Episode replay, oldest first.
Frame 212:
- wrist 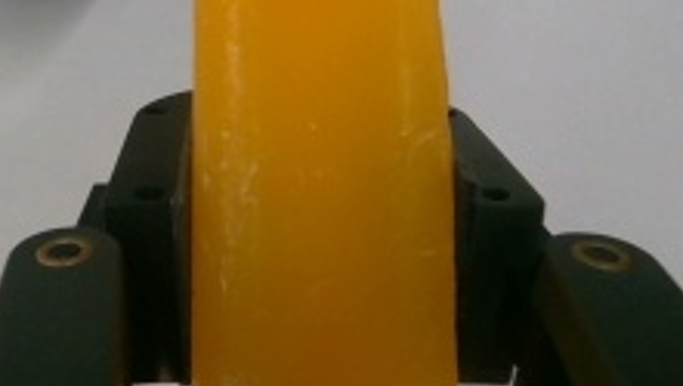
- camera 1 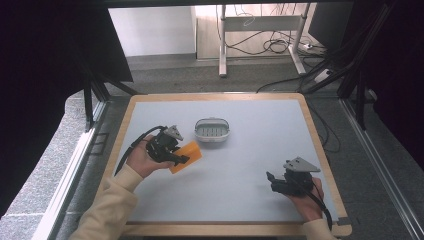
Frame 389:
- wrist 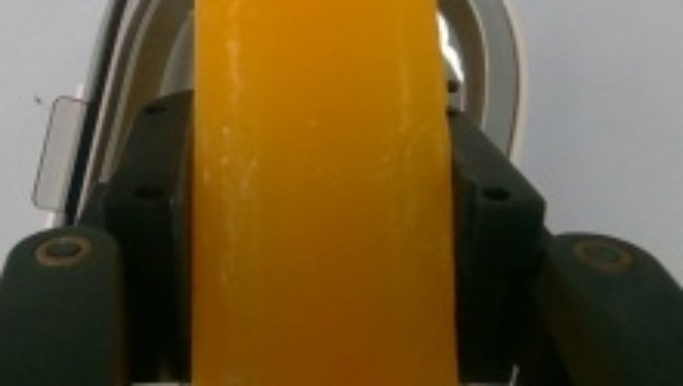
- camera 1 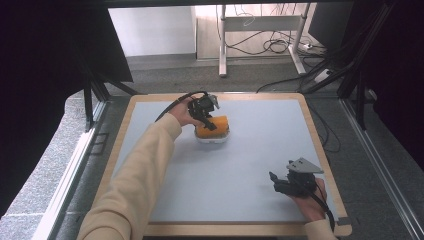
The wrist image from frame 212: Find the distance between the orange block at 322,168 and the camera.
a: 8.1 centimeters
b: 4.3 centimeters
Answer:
a
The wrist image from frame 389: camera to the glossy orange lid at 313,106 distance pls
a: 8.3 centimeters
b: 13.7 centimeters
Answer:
a
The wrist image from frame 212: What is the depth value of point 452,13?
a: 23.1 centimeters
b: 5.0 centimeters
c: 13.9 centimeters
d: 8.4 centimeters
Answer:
a
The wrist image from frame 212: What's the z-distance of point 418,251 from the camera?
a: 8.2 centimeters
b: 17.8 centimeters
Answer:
a
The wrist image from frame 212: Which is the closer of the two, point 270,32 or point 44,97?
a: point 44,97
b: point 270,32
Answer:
b
